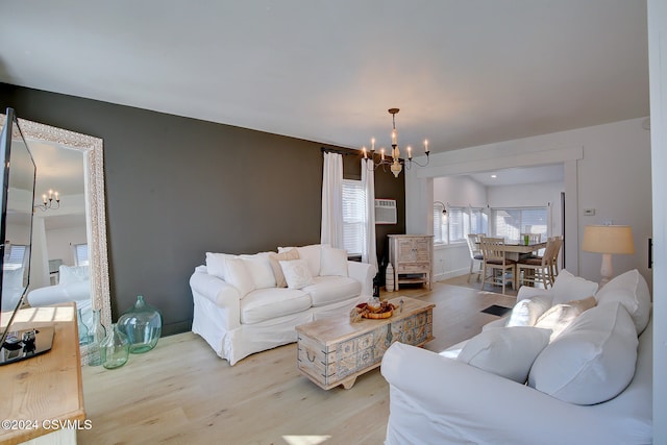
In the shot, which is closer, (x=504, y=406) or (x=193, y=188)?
(x=504, y=406)

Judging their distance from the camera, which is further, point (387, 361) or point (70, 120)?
point (70, 120)

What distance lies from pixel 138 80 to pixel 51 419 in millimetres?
2639

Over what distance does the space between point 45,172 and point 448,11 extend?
330 centimetres

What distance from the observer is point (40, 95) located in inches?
108

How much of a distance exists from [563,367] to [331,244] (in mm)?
3928

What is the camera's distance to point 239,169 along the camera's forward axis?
154 inches

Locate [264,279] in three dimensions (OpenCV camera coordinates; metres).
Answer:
(-0.77, 0.64, 3.45)

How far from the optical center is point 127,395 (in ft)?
7.36

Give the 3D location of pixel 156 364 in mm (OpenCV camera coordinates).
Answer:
(-1559, 1251, 2725)

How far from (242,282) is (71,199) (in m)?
1.70

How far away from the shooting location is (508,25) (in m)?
1.88

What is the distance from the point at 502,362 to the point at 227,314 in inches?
87.9

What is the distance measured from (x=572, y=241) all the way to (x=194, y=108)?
5059 millimetres

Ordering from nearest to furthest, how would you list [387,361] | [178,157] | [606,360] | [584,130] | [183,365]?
[606,360] → [387,361] → [183,365] → [178,157] → [584,130]

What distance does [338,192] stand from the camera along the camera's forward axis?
496cm

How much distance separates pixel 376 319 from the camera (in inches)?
101

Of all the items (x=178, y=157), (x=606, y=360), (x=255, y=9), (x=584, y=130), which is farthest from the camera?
(x=584, y=130)

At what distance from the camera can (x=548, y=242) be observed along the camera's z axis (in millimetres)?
5504

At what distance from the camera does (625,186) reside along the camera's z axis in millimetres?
3820

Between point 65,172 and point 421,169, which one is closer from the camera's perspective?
point 65,172

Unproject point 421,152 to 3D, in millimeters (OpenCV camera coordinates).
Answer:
(1567, -1243, 5496)

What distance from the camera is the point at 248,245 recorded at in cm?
402
